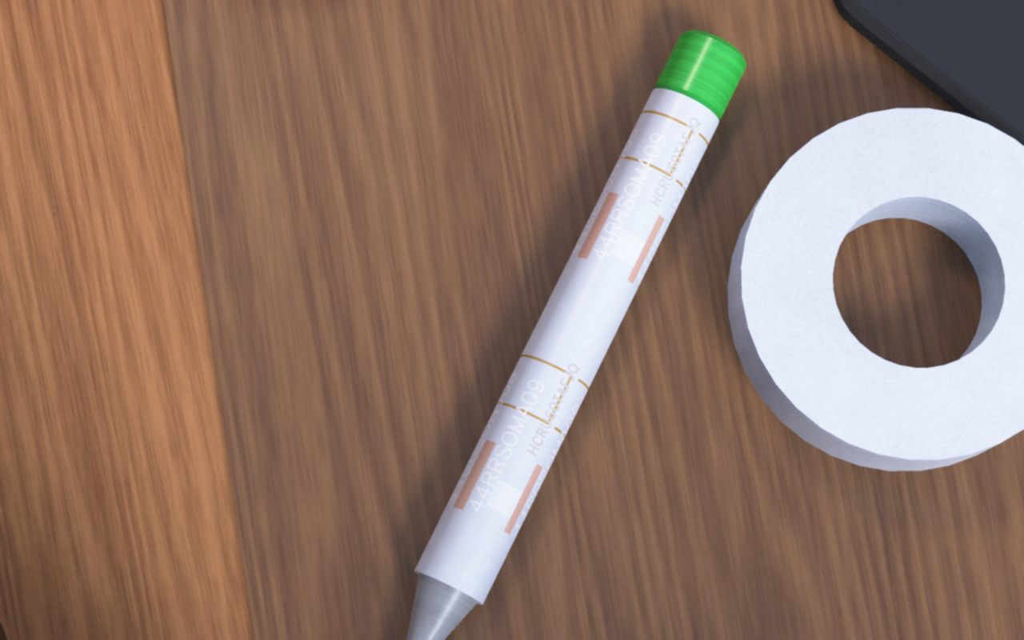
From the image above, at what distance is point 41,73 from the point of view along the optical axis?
1.663ft

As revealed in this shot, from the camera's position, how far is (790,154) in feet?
1.675

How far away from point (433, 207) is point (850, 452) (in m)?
0.091

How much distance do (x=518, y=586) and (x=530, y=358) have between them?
4.3cm

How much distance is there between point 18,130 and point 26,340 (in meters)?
0.041

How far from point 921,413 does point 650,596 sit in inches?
2.39

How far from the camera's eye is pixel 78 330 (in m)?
0.499

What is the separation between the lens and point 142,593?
19.36 inches

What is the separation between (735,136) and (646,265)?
0.034 m

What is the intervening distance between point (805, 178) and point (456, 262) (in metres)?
0.068

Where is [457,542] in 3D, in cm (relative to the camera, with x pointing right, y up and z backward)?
(-1.0, -4.0, -48.1)

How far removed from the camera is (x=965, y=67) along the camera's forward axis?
0.507 meters

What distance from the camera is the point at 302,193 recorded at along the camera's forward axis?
504mm

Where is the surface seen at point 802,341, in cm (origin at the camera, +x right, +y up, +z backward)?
(5.3, -0.4, -48.5)

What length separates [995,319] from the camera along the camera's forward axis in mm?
491

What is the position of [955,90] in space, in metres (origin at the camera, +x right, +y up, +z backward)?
(0.084, 0.044, -0.507)

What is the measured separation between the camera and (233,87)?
19.96 inches

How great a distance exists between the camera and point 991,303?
19.64 inches
